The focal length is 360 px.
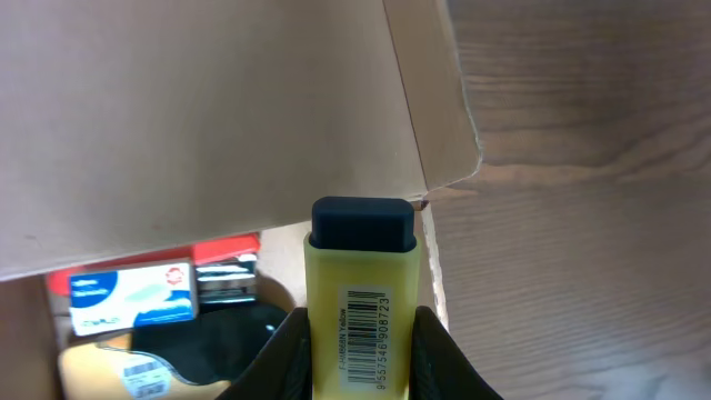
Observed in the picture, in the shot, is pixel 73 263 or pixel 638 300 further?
pixel 638 300

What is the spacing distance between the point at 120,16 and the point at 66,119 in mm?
40

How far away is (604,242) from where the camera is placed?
1.002 feet

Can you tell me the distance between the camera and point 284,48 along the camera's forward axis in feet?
0.448

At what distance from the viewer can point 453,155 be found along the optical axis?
0.431 ft

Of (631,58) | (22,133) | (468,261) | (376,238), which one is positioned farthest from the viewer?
(631,58)

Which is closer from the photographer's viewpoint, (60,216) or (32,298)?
(60,216)

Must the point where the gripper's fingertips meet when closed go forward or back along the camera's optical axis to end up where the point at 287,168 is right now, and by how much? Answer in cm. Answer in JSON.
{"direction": "forward", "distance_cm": 4.0}

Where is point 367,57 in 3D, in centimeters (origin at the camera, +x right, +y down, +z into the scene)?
(0.4, -5.7, 14.4)

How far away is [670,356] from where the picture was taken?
32.8 cm

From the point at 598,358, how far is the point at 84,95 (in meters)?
0.389

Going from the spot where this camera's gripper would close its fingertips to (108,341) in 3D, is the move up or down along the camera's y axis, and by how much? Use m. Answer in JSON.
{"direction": "down", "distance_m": 0.035}

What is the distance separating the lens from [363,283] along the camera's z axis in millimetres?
77

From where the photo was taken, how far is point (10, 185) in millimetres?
112

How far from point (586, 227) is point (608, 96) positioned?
113mm

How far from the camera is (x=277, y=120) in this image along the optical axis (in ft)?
0.442

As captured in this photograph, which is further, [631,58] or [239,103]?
[631,58]

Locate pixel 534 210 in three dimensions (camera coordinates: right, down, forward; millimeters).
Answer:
(140, 8, 285)

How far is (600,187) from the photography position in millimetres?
303

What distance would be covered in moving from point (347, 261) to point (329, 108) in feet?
0.264

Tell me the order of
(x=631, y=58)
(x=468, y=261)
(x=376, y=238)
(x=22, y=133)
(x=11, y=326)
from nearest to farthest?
(x=376, y=238), (x=22, y=133), (x=11, y=326), (x=468, y=261), (x=631, y=58)

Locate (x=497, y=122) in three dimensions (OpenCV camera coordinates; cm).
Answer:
(10.6, -5.9, 27.4)

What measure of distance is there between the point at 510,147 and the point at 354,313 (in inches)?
9.42

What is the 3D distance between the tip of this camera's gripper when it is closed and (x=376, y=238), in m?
0.033

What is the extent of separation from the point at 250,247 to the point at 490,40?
0.749 feet

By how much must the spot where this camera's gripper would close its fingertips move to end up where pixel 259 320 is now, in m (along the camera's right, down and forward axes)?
(-0.055, 0.035, 0.109)

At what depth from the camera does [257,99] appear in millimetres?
133
